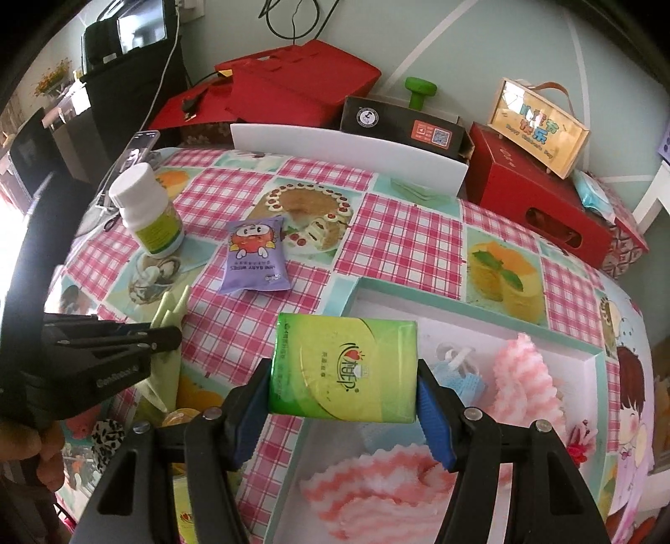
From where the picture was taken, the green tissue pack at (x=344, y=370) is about 100 millimeters away.
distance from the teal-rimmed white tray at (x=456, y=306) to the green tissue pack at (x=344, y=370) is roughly 130 millimeters
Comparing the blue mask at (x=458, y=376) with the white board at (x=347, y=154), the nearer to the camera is the blue mask.
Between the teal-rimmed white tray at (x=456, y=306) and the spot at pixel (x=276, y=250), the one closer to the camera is the teal-rimmed white tray at (x=456, y=306).
